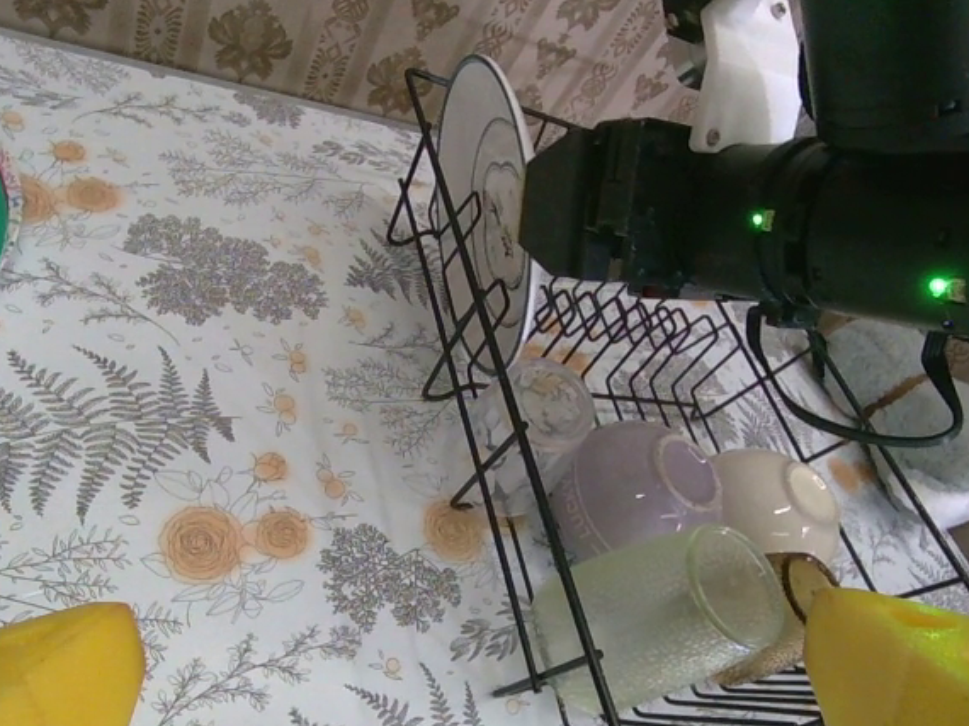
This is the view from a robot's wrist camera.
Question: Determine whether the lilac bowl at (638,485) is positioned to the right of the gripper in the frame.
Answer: Yes

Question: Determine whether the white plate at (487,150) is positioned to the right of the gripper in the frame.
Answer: Yes

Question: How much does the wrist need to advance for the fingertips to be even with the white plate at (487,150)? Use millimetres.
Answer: 332 mm

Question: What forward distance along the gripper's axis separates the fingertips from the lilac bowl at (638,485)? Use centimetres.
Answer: 25.4 cm

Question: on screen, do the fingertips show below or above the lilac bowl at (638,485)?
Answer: Below

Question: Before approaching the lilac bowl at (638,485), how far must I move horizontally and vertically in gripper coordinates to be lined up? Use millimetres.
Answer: 104 mm right, 150 mm down

